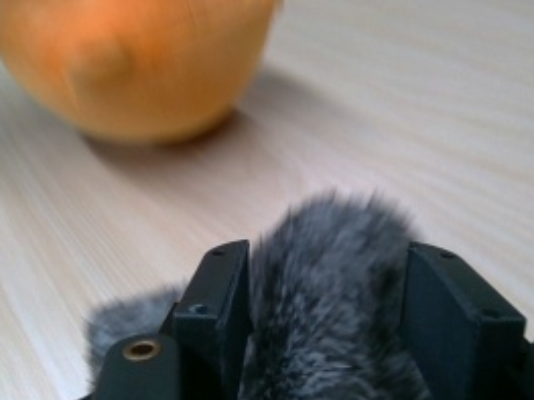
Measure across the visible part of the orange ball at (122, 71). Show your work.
Real span ≈ 12.4 cm
Edge pixels: (9, 71), (254, 71)
Span in pixels = 254 - 9 = 245 px
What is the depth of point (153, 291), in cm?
19.2
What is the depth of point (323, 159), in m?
0.239
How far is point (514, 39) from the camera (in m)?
0.302
